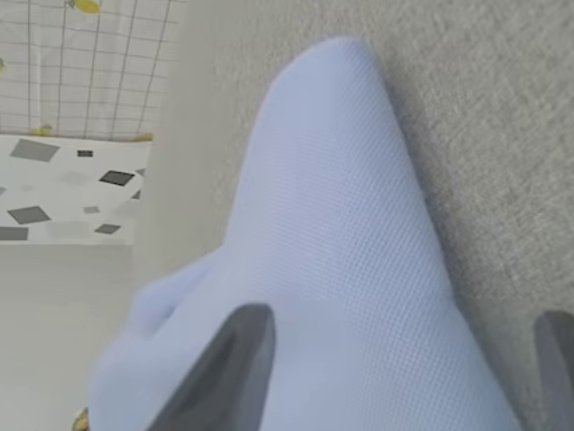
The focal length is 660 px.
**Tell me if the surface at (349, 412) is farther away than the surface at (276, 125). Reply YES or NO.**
NO

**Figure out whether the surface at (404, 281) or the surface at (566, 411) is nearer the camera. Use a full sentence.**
Between the surface at (566, 411) and the surface at (404, 281), the lens is nearest to the surface at (566, 411).

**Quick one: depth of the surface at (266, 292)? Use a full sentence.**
From the lens, the surface at (266, 292) is about 15.4 cm away.

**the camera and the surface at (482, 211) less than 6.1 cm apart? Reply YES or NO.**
NO

